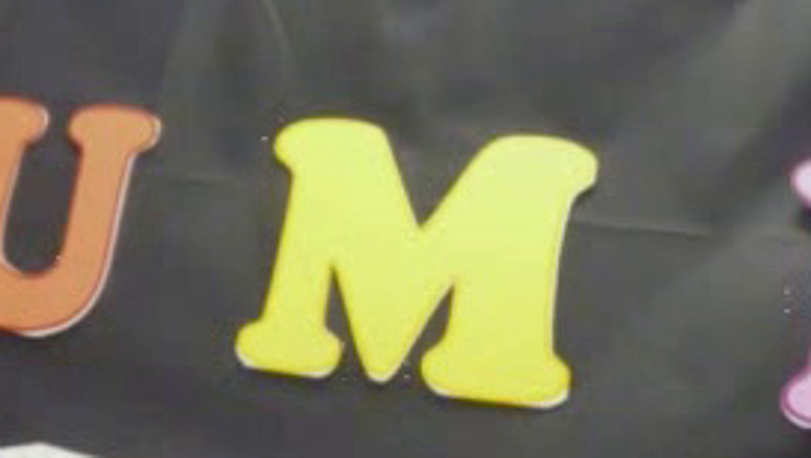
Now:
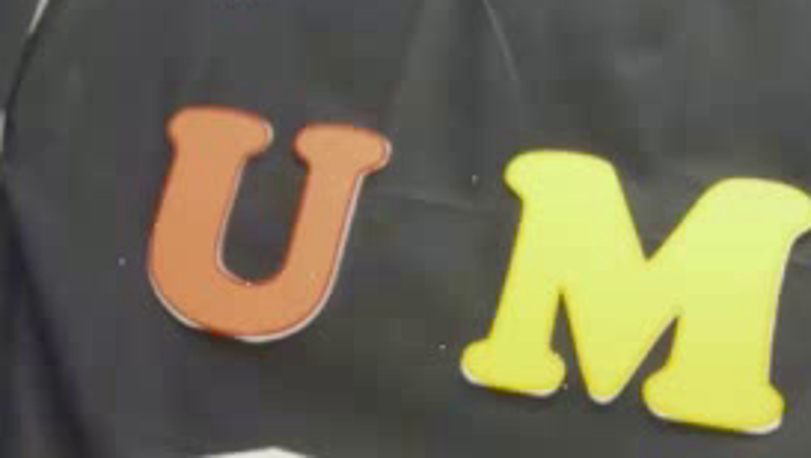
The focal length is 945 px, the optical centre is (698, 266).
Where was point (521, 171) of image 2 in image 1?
[290, 141]
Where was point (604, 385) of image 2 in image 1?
[381, 362]
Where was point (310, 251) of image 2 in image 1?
[85, 238]
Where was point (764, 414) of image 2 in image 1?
[550, 386]
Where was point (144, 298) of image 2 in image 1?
out of view
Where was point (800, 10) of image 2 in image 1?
out of view
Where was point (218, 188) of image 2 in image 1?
out of view
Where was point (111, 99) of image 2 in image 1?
out of view
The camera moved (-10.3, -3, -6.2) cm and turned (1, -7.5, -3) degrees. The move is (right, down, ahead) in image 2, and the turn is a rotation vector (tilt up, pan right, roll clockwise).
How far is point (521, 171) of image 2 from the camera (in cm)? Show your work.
In image 1: (290, 141)
Lens distortion: too large to triangulate
Depth by eye ~ 105.6 cm
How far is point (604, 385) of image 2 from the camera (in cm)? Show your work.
In image 1: (381, 362)
Lens distortion: too large to triangulate
Depth by eye ~ 100.6 cm
